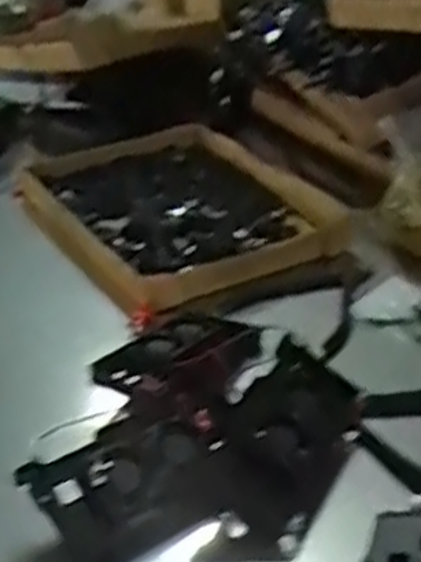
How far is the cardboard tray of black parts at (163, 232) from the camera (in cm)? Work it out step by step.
Opposite edges: (17, 181), (349, 240)
Actual size ≈ 35.0 cm
Size in pixels = √((349 − 17)² + (240 − 181)²) = 337 px
Focal length ≈ 880 px
Depth = focal length × actual size / size in pixels = 880 × 35.0 / 337 = 91.4 cm
